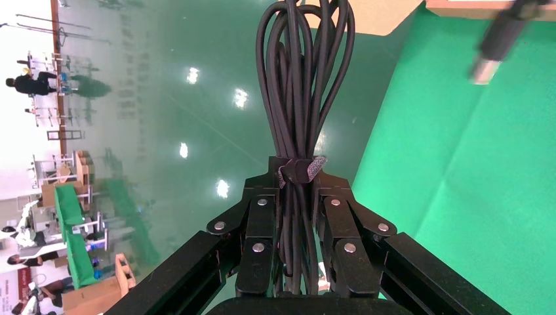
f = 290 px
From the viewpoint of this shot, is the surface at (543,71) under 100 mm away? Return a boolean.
false
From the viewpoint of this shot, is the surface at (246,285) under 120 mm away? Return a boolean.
true
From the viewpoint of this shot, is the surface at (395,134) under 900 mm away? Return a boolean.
true
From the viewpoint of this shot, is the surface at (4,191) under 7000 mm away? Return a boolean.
true
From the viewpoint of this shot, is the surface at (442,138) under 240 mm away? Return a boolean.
false
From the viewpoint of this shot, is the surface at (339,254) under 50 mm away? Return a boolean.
false
